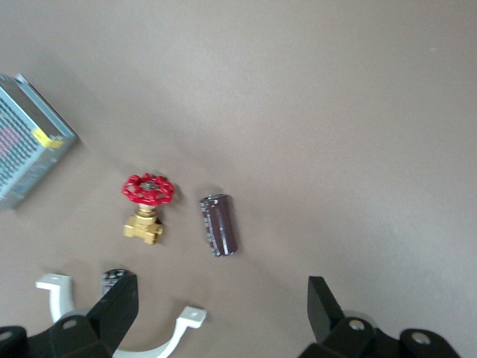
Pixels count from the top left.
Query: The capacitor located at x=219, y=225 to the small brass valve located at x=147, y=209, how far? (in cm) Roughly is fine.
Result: approximately 8 centimeters
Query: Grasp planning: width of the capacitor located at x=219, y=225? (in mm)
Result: approximately 28 millimeters
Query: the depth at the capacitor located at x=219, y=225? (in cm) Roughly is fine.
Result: approximately 30 centimeters
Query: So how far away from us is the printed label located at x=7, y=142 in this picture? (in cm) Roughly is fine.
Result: approximately 30 centimeters
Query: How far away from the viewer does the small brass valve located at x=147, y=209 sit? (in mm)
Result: approximately 307 millimeters
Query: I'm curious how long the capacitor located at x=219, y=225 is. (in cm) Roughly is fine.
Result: approximately 6 centimeters
